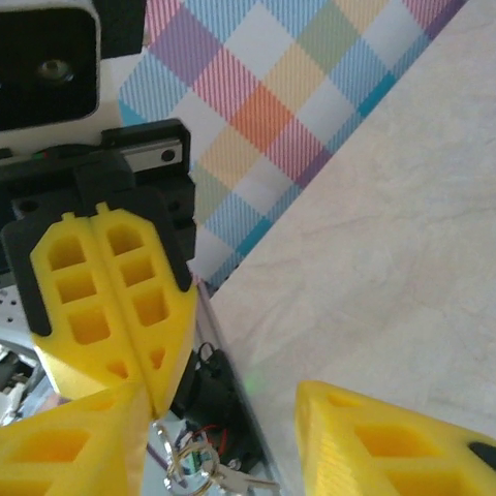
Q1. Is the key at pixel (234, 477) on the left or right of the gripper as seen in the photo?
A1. right

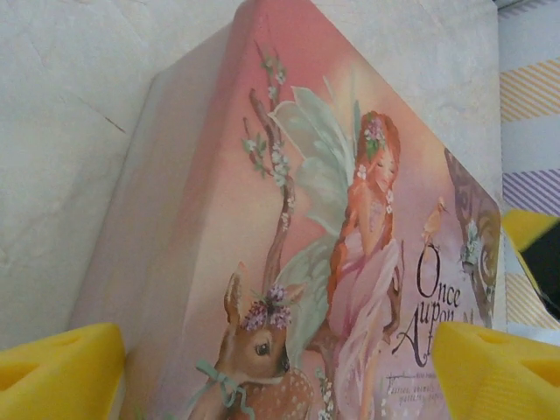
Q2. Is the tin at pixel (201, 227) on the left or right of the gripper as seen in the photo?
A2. left

